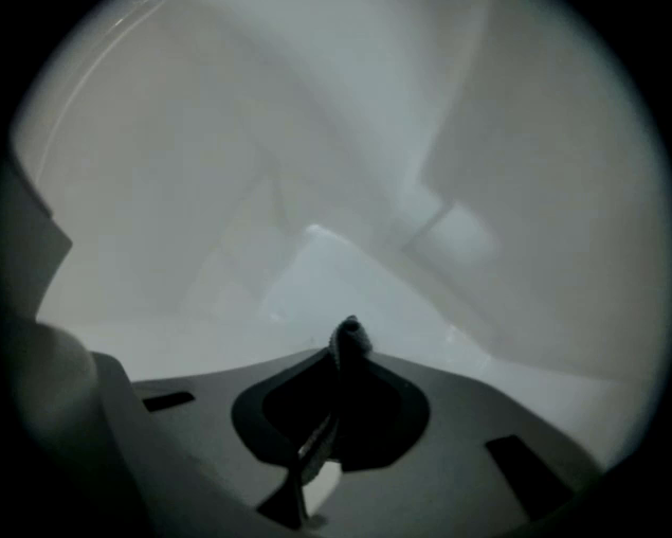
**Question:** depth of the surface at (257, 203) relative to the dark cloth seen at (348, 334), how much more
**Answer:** 35 mm

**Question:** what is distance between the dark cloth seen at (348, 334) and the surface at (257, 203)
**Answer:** 135 mm

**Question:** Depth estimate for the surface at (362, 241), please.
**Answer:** 122 mm

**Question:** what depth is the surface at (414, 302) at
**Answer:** 113 mm

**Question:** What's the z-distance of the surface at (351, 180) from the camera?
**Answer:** 121 mm

